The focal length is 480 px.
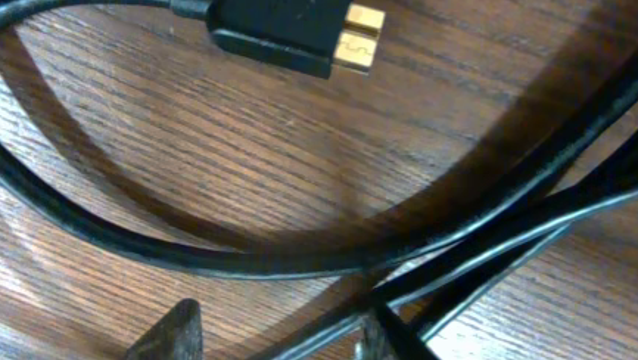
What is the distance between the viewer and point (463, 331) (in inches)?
4.55

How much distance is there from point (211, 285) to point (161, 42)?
0.056 m

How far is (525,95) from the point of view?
92mm

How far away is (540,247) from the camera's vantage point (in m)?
0.099

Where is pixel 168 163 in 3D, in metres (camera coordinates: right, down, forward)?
(-0.032, -0.004, 0.099)

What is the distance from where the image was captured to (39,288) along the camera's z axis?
0.374 ft

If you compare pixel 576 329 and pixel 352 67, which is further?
pixel 576 329

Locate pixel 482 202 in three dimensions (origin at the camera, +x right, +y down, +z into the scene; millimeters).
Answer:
(32, 4, 97)

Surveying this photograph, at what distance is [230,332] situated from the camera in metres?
0.118

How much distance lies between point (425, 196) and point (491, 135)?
18 millimetres

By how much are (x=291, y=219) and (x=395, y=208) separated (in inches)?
0.88

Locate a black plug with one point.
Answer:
[295,21]

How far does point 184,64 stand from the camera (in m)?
0.091

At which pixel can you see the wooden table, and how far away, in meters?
(484,68), 0.090 meters

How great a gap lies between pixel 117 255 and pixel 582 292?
10.4 cm

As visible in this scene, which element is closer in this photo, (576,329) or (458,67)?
(458,67)

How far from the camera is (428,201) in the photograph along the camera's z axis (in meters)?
0.102

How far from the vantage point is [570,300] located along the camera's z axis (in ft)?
0.365

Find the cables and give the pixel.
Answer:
(264, 264)
